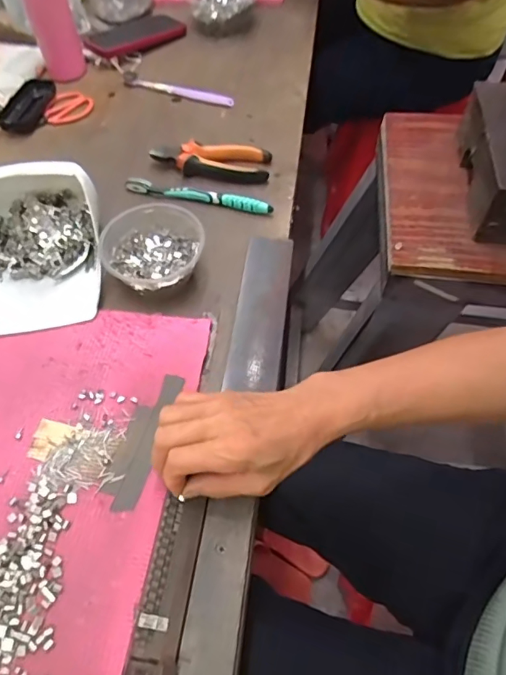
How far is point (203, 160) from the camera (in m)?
0.61
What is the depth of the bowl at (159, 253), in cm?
51.2
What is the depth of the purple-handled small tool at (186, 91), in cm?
73.8
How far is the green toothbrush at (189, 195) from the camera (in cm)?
59.3
